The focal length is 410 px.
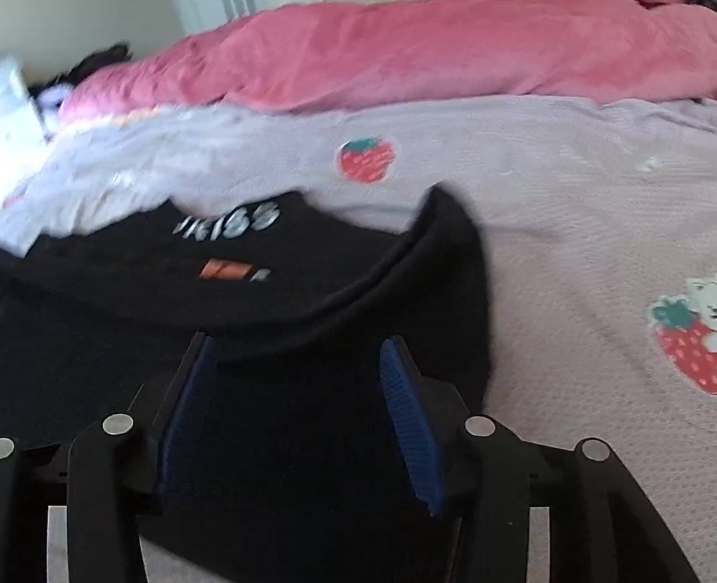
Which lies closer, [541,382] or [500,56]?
[541,382]

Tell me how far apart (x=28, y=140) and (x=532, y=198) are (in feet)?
6.28

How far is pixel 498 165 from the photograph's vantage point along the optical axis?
1.083 ft

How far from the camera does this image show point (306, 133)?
0.44 metres

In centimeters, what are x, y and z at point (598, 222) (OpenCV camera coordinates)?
(17.4, -4.3, 25.8)

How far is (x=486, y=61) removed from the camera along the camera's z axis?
1.293 feet

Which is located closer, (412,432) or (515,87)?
(412,432)

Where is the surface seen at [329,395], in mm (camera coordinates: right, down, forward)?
(-12, 46, 177)

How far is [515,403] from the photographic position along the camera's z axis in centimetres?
18.0

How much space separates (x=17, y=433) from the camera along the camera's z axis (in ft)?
0.57

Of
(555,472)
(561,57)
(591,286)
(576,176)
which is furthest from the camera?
(561,57)

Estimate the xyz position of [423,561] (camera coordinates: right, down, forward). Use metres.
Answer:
(0.027, 0.098, 0.125)

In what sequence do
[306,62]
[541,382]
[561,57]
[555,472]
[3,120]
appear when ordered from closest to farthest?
[555,472]
[541,382]
[561,57]
[306,62]
[3,120]

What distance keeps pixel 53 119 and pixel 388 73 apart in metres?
1.73

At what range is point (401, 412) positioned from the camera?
0.10 metres

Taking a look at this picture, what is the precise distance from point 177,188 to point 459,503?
428mm

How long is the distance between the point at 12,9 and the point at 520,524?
259.2 cm

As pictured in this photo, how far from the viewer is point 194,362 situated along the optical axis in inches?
3.85

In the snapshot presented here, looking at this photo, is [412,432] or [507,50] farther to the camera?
[507,50]

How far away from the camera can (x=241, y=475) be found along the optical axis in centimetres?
15.6

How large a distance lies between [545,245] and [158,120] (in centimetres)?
62.8

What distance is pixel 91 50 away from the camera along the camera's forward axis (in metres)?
1.85

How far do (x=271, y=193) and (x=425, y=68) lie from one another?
231 millimetres
